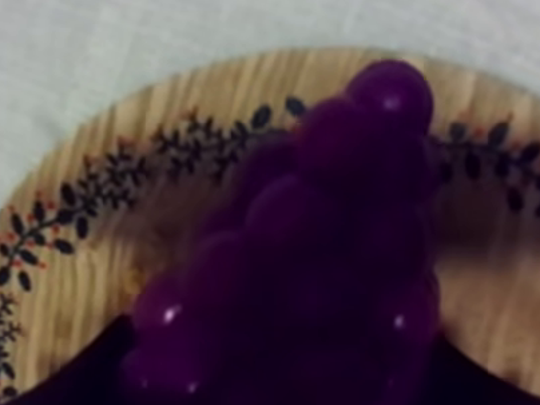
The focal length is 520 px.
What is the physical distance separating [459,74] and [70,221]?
13.6 centimetres

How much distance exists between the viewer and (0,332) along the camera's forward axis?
0.597ft

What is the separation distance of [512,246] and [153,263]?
0.115 meters

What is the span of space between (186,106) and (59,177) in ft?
0.173

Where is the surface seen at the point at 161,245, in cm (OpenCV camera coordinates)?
(-3.5, 1.4, 16.4)

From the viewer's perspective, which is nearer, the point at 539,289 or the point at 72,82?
the point at 539,289

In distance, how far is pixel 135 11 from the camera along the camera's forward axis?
0.579 ft

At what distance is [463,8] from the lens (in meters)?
0.153

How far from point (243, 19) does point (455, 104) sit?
0.246 ft

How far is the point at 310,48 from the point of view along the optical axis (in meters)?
0.152

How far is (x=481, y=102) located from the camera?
0.143 metres

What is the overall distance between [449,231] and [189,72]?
0.094 m

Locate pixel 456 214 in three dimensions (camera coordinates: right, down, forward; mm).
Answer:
(56, 4, 149)

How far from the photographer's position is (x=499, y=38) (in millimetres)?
151

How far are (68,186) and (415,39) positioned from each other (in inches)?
4.96

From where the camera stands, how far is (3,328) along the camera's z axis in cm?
18.1

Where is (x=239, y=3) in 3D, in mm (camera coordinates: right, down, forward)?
(-10, -68, 167)

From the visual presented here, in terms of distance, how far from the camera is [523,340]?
5.95 inches

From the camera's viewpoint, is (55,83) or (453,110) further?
(55,83)

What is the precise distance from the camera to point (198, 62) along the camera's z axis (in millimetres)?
172
